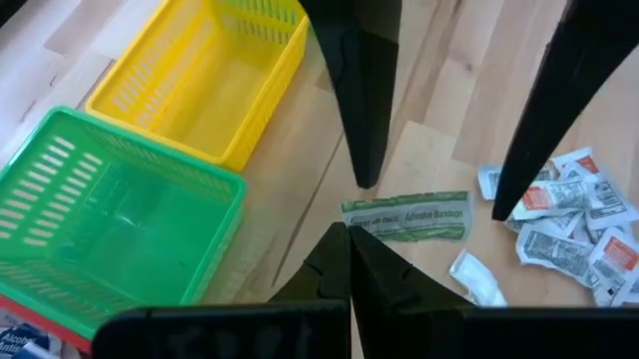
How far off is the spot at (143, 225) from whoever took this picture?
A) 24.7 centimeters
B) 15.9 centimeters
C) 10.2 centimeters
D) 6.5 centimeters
A)
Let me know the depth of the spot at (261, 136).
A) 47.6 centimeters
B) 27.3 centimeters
B)
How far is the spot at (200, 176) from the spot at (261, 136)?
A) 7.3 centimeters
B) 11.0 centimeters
A)
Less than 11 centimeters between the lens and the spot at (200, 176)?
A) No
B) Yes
A)
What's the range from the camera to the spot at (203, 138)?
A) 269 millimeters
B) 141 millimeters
A)
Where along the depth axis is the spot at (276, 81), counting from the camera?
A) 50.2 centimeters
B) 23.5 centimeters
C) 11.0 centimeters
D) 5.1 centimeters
B)
